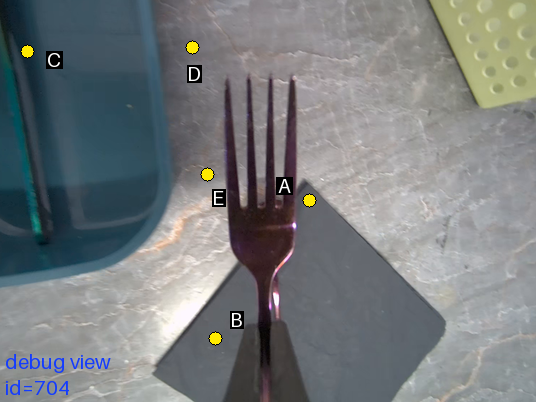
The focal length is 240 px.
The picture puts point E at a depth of 7.8 in.
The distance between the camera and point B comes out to 8.1 in.
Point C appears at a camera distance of 6.5 in.
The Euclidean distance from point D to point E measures 3.6 in.
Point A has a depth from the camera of 8.3 in.
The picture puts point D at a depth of 7.4 in.
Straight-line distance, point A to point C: 9.2 in.
